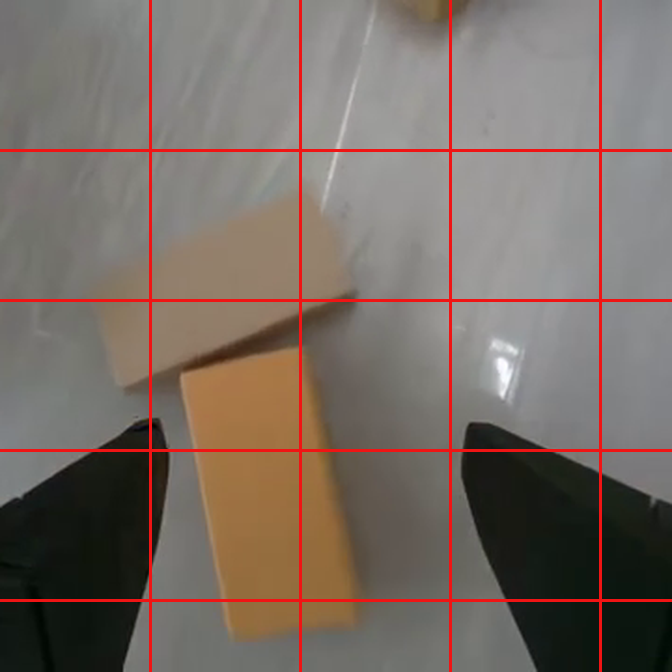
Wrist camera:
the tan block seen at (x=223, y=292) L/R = left
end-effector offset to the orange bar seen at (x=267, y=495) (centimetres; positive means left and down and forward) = 0.9, 2.3, 1.8
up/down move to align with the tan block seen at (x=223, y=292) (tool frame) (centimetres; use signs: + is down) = -1.7
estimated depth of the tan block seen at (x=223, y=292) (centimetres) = 14.4
